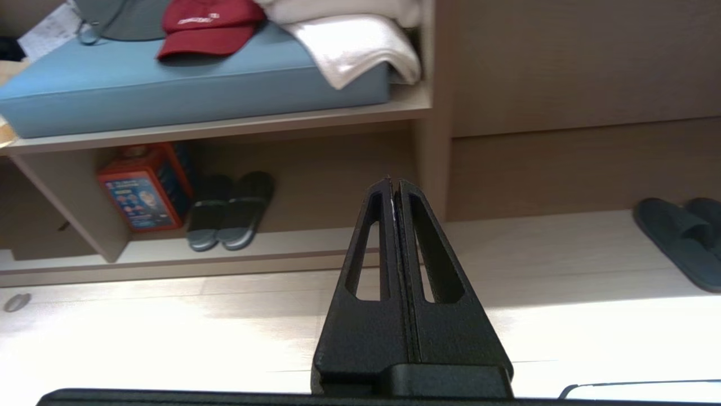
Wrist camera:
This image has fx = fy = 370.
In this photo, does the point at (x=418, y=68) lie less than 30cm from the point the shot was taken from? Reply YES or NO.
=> NO
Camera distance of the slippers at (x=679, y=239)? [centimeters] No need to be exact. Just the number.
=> 85
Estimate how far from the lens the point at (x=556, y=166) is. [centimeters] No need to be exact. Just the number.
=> 111
